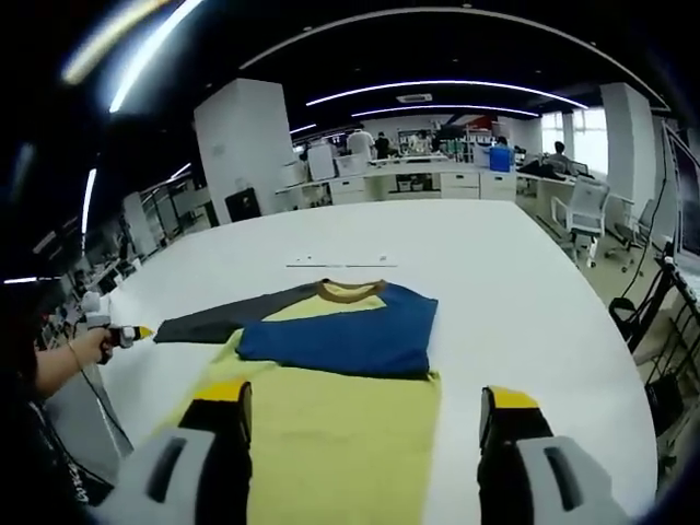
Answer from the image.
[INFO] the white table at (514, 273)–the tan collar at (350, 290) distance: 34.0 cm
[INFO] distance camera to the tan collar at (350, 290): 44.1 cm
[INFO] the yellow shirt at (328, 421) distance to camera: 22.4 cm
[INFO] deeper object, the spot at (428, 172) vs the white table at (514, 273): the spot at (428, 172)
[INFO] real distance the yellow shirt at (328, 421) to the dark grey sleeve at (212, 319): 36.1 cm
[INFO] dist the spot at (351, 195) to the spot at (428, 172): 82.1 cm
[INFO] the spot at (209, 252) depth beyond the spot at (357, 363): 60.4 cm
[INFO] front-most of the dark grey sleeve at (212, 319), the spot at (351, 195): the dark grey sleeve at (212, 319)
